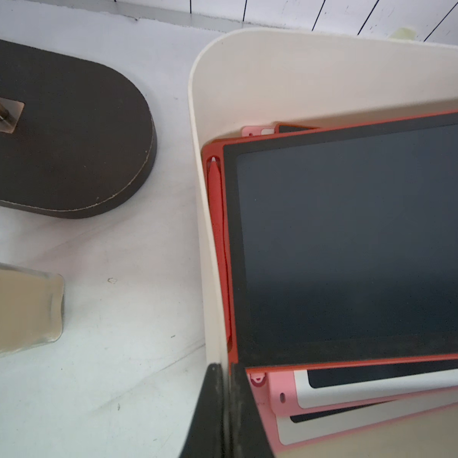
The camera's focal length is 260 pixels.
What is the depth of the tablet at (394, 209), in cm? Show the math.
Physical span ≈ 13.1 cm
Edges: (383, 122), (414, 360)
Apparent span = √((414 - 383)² + (360 - 122)²) = 240 px
Depth = focal length × physical span / apparent span = 260 × 13.1 / 240 = 14.2 cm
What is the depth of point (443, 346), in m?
0.12
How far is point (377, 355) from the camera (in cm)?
12.8
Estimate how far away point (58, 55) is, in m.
0.20
